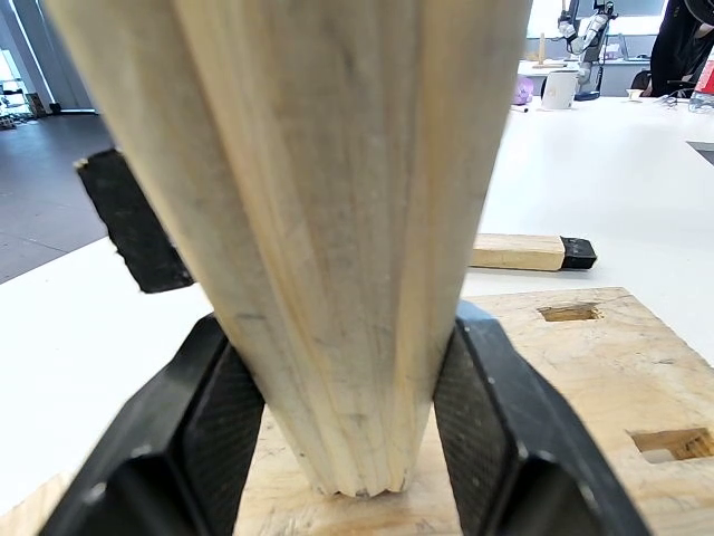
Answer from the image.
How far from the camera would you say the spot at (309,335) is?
Estimated at 2.4 inches.

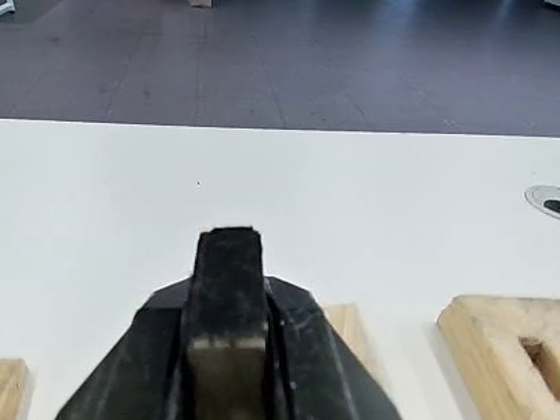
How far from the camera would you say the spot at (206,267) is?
Estimated at 3.0 inches.

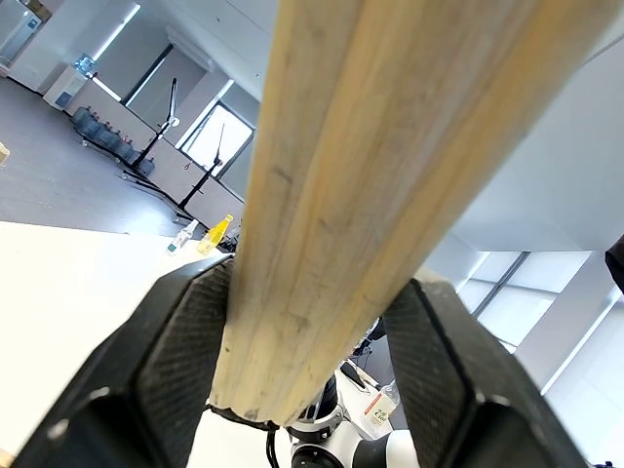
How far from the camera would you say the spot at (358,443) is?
Estimated at 14.0 inches.

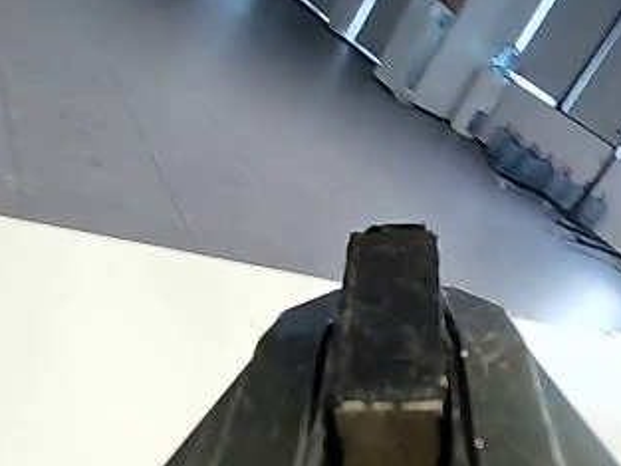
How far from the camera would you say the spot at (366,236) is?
Estimated at 3.4 inches.

